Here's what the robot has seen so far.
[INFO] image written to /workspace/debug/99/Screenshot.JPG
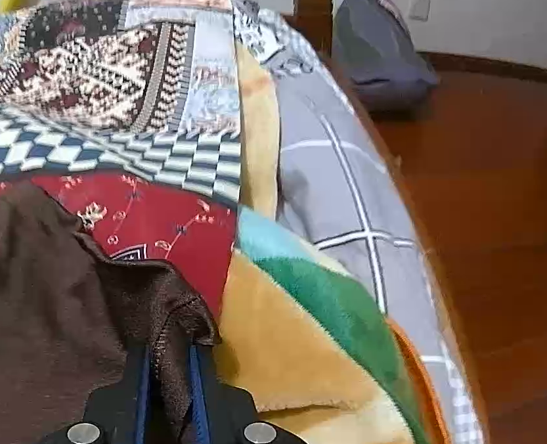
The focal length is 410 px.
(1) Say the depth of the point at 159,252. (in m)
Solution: 0.141 meters
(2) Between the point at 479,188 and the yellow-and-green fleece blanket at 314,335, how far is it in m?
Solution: 1.106 meters
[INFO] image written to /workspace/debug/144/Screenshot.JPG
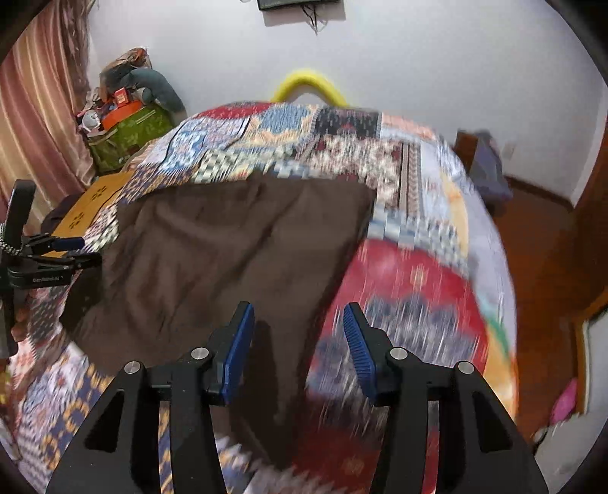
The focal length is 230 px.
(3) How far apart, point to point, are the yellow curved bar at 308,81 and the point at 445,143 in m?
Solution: 0.900 meters
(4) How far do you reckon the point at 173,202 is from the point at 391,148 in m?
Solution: 0.377 meters
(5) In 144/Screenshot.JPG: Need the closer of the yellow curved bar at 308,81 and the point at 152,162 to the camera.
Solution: the point at 152,162
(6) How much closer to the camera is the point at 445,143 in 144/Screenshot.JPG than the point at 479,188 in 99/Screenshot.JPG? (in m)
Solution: 0.625 meters
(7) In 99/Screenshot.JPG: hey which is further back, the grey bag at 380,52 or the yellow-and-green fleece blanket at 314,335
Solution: the grey bag
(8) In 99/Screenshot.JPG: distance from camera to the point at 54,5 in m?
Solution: 0.460 meters
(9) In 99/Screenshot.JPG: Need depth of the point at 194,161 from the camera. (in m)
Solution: 0.234 meters
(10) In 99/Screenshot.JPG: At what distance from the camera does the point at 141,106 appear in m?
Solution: 0.321 meters
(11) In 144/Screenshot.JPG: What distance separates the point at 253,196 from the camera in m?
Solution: 0.238 meters
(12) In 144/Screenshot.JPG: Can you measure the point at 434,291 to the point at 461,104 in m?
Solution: 1.320 meters
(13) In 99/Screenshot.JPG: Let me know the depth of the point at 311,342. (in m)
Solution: 0.144 meters
